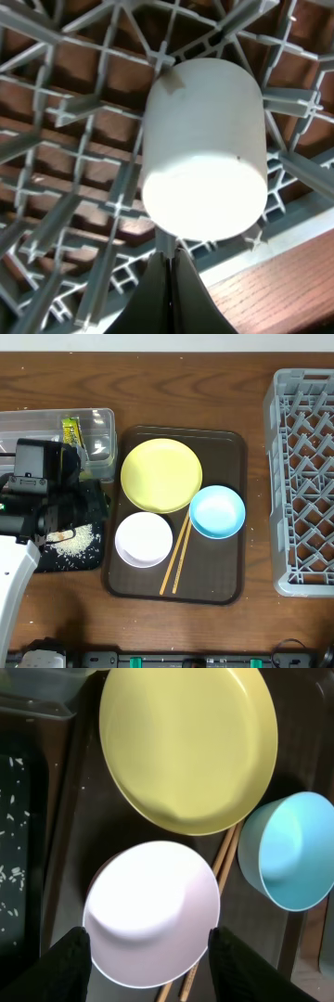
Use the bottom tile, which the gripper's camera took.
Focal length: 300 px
Operator: How far do the arm's fingertips sit from the white bowl near [149, 914], in cm? No need to be exact.
Robot: The white bowl near [149, 914] is 19 cm away.
